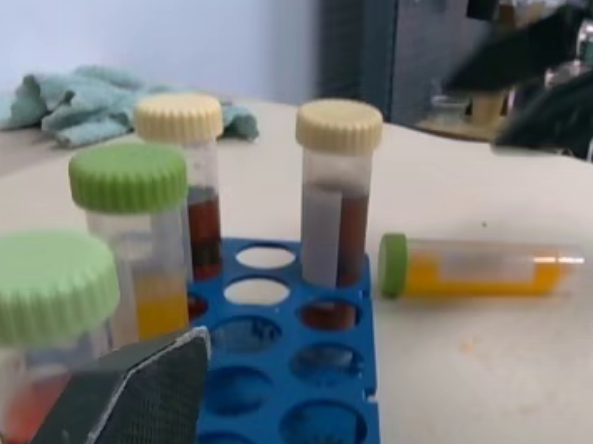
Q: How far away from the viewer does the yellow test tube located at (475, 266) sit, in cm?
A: 35.4 centimetres
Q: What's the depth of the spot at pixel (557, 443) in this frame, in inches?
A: 10.0 inches
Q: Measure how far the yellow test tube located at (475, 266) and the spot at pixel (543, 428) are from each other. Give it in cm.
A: 11.1 centimetres
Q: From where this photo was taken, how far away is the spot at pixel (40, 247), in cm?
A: 15.0 centimetres
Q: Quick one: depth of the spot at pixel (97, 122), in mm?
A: 637 millimetres
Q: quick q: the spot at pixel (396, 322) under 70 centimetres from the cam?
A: yes
